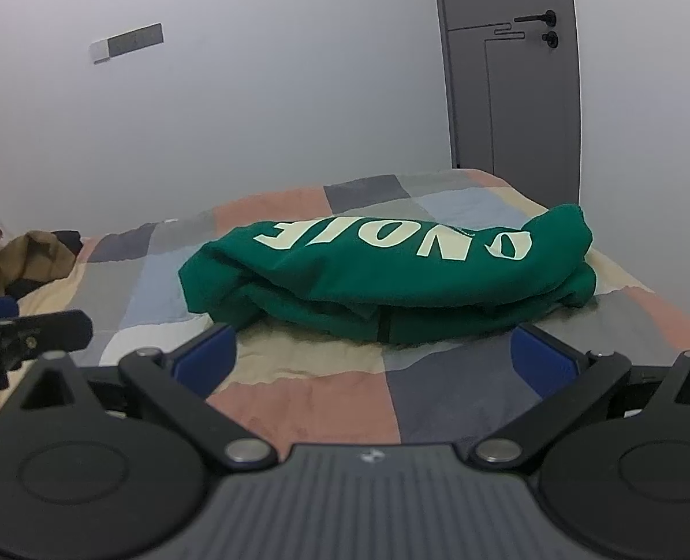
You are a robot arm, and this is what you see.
Q1. Please report the distance between the lens and the point at (585, 293).
A1. The photo places the point at (585, 293) at a depth of 45.0cm.

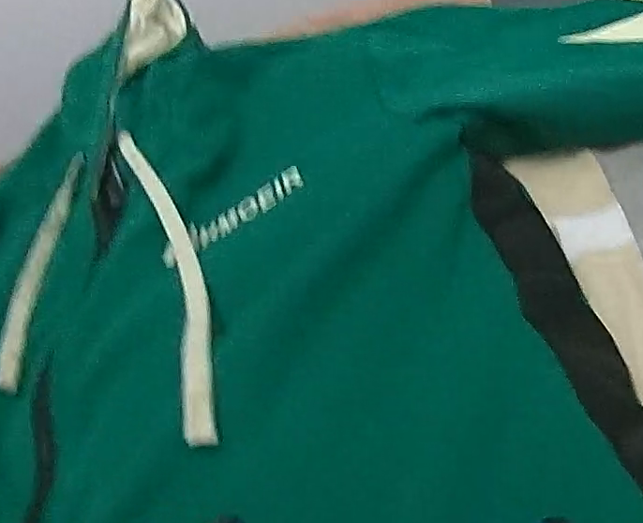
Q2. Please report the distance between the lens and the point at (2, 238).
A2. The photo places the point at (2, 238) at a depth of 54.1cm.

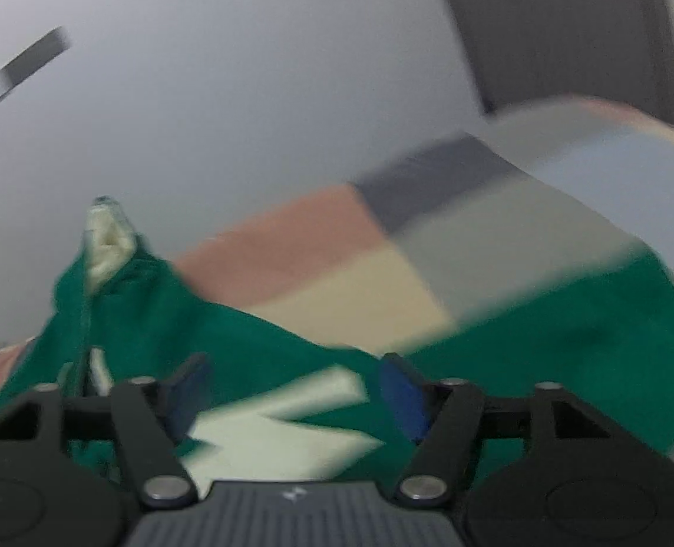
Q3. Please report the distance between the lens and the point at (344, 159).
A3. The photo places the point at (344, 159) at a depth of 153.4cm.

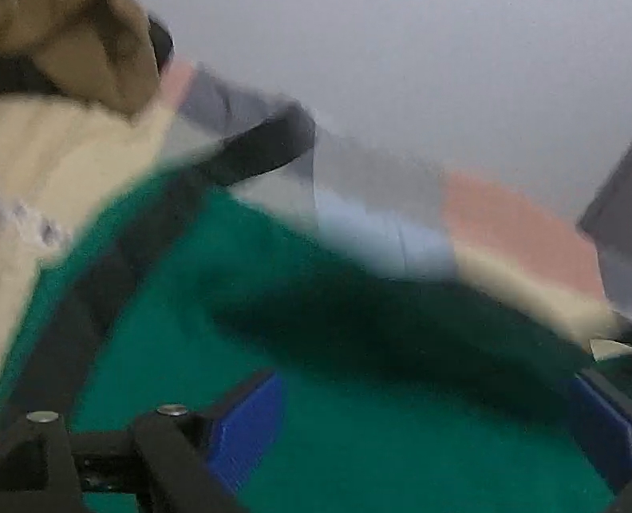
Q4. Please report the distance between the lens and the point at (440, 29).
A4. The photo places the point at (440, 29) at a depth of 165.7cm.

